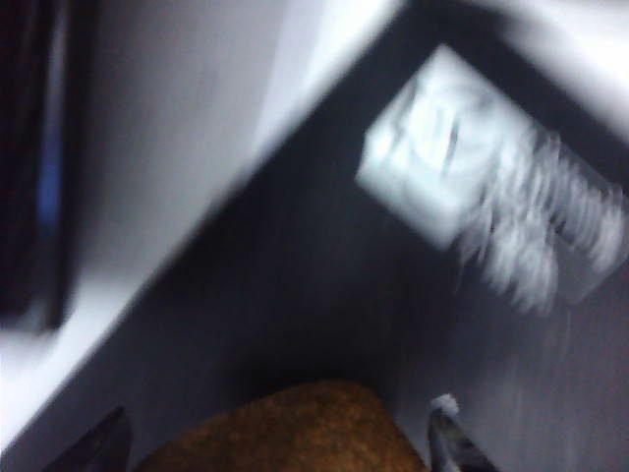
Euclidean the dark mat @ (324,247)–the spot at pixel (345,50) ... 6 cm
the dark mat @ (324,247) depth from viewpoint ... 13 cm
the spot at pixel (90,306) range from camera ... 13 cm
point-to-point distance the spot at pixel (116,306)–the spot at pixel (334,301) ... 6 cm
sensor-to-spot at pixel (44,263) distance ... 13 cm
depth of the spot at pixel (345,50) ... 13 cm
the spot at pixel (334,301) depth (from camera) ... 13 cm
